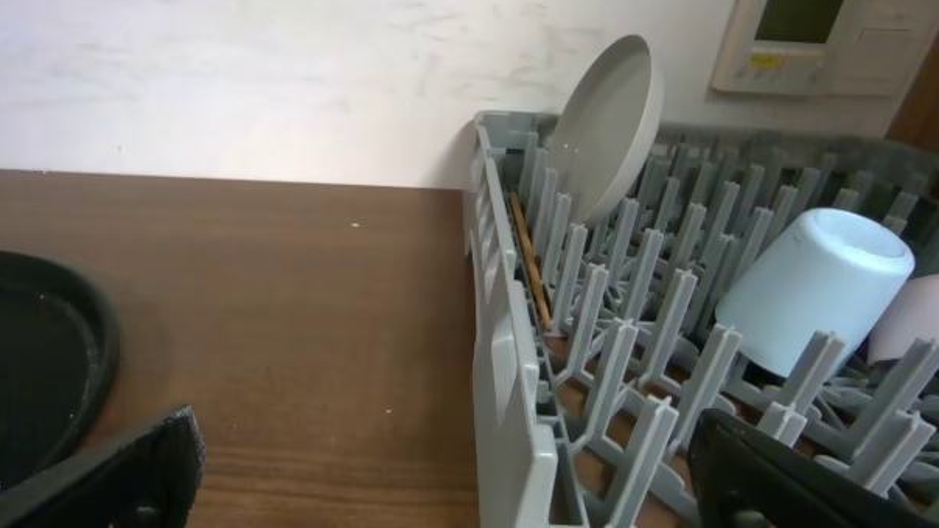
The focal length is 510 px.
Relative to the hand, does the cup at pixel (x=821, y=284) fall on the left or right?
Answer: right
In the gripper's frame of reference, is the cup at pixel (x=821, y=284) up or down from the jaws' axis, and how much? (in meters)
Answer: 0.059 down
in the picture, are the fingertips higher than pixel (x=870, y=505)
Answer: yes
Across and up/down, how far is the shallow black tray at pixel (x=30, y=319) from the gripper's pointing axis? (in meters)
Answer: 0.300 to the left; 0.129 down
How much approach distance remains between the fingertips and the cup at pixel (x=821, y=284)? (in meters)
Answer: 0.165
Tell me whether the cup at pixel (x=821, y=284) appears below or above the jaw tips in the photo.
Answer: above
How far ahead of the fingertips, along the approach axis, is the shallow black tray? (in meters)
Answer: 0.236
